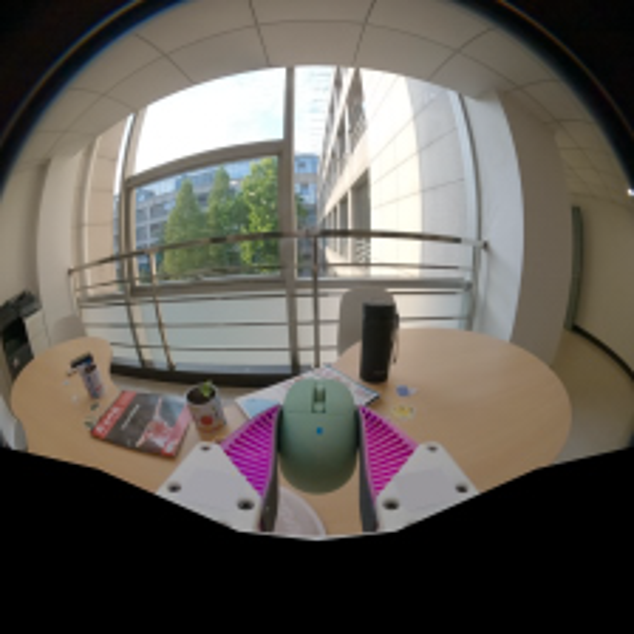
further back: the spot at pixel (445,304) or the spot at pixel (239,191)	The spot at pixel (445,304).
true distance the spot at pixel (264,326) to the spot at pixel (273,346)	0.6 ft.
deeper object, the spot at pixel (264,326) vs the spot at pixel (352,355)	The spot at pixel (264,326).
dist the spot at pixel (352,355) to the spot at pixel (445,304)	5.1 ft.
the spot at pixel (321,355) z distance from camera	6.2 ft.
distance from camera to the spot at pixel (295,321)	5.9 ft.
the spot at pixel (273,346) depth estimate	6.2 ft.
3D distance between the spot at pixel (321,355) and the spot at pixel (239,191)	4.5 ft.
